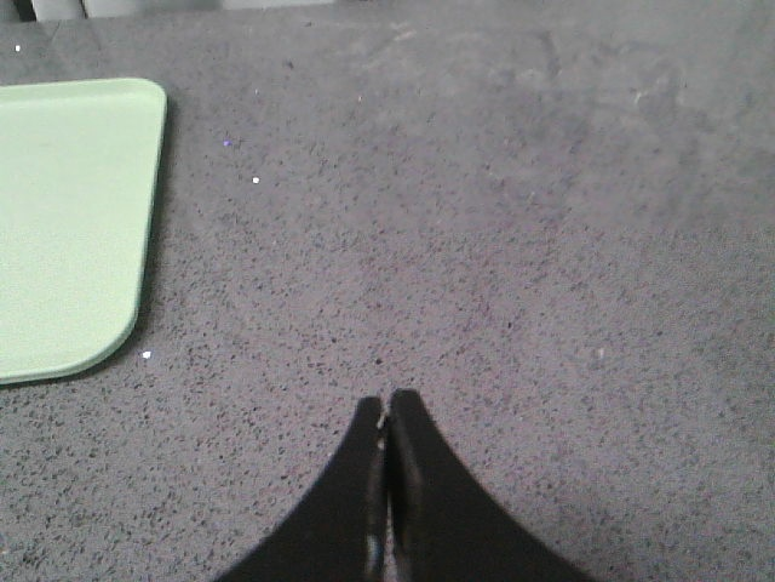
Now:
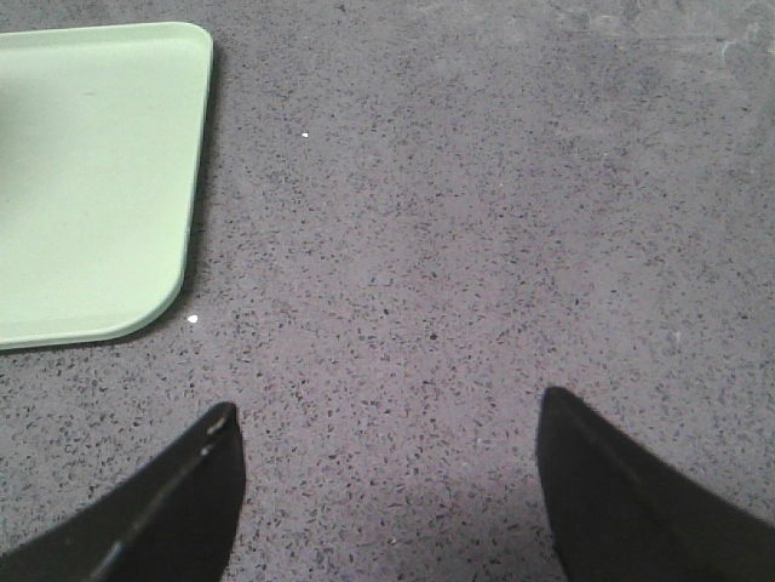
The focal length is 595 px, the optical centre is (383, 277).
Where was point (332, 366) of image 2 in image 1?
[282, 393]
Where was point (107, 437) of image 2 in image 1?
[63, 469]
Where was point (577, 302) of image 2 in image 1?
[509, 325]
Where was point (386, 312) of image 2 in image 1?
[334, 340]
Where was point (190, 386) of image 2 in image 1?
[145, 417]
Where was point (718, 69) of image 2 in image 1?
[632, 116]
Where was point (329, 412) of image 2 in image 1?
[280, 436]
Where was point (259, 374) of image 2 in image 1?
[212, 403]
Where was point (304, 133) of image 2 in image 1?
[254, 179]
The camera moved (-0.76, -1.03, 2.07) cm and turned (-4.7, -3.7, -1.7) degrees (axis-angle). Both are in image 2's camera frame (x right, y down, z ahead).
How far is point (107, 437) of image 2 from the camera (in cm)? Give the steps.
In image 1: (63, 469)
Lens distortion: small
Corrected for the turn = (63, 469) rotated by (4.7, 3.7, 1.7) degrees = (113, 403)
Parallax in y = 403 - 437 = -34 px
Pixels from centre = 403 - 277 = 126 px
Depth = (focal length * move down - pixels from centre * move ahead) / parallax = (595 * (-1.03) - 126 * 2.07) / (-34) = (-612.85 - 260.82) / (-34) = -873.67 / (-34) = 25.7 cm
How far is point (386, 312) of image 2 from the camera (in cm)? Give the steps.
In image 1: (334, 340)
Lens distortion: small
Corrected for the turn = (334, 340) rotated by (4.7, 3.7, 1.7) degrees = (372, 290)
Parallax in y = 290 - 312 = -22 px
Pixels from centre = 290 - 277 = 13 px
Depth = (focal length * move down - pixels from centre * move ahead) / parallax = (595 * (-1.03) - 13 * 2.07) / (-22) = (-612.85 - 26.91) / (-22) = -639.76 / (-22) = 29.1 cm
